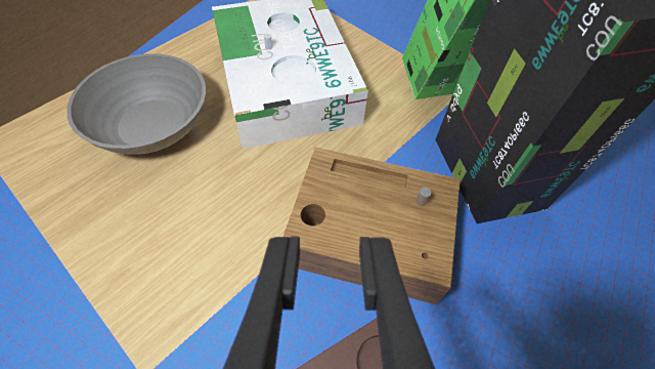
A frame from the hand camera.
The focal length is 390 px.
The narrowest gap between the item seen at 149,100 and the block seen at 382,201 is 0.10 m.
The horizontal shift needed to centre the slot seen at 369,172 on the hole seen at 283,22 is 0.18 m.
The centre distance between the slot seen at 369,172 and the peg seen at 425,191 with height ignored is 0.04 m.
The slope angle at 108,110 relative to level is 44°.
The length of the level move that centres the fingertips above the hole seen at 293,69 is 0.22 m.
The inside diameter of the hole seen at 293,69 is 0.04 m.
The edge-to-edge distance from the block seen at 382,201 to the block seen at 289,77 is 0.04 m.
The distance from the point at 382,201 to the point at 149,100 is 0.23 m.
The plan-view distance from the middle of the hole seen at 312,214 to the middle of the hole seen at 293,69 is 0.13 m.
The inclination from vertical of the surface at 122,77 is 29°.
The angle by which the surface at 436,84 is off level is 74°.
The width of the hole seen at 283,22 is 0.03 m.
